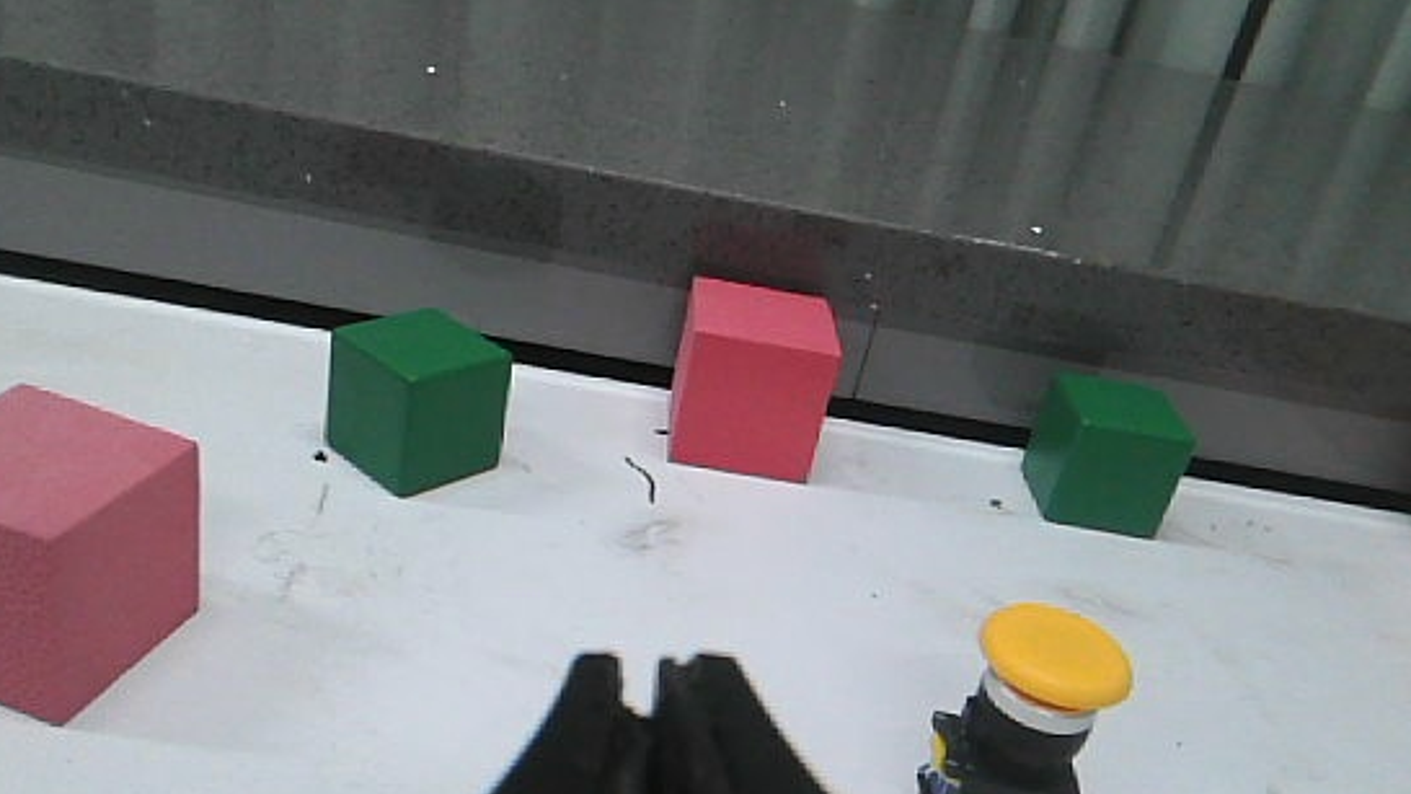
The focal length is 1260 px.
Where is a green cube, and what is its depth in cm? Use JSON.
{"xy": [417, 384], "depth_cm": 44.0}
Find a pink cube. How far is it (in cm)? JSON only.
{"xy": [27, 528], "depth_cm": 30.8}
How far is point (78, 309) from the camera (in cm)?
54.3
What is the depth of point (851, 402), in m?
0.588
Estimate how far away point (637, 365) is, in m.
0.583
